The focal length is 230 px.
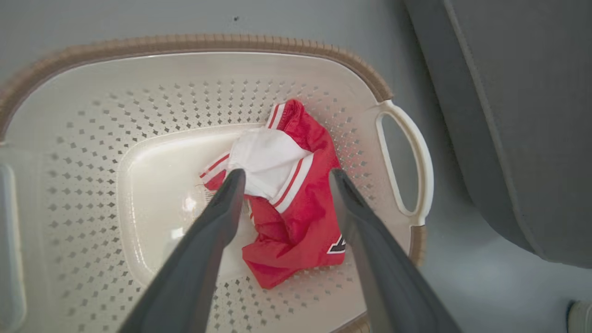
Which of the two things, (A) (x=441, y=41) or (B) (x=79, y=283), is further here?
(A) (x=441, y=41)

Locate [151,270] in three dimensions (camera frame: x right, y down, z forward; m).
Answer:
(-0.160, 0.124, 0.245)

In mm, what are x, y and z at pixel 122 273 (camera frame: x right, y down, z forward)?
(-170, 112, 215)

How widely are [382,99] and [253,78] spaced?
124 millimetres

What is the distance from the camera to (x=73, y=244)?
16.8cm

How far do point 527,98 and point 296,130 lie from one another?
0.277 metres

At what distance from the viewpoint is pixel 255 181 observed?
233 millimetres

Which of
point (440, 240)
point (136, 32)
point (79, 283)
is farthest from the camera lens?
point (440, 240)

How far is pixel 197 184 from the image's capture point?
283 millimetres

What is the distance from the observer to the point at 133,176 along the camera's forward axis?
26.0cm

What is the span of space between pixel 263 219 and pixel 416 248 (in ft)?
0.472

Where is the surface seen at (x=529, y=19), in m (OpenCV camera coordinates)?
(0.267, -0.160, 0.239)

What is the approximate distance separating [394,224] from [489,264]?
1.192 ft

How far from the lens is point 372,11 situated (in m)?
0.444

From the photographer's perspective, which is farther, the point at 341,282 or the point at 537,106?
the point at 537,106

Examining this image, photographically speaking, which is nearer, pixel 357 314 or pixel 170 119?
pixel 357 314

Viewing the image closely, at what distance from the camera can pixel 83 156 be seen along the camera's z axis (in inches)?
7.38

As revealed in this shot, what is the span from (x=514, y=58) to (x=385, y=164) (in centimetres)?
22.2

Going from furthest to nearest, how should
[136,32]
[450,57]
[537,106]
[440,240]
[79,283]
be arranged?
[440,240]
[450,57]
[136,32]
[537,106]
[79,283]

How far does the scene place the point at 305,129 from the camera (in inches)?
11.03

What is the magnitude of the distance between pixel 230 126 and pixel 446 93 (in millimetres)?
346

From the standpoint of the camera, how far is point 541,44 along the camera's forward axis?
0.768 feet

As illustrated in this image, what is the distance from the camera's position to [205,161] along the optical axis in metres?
0.290
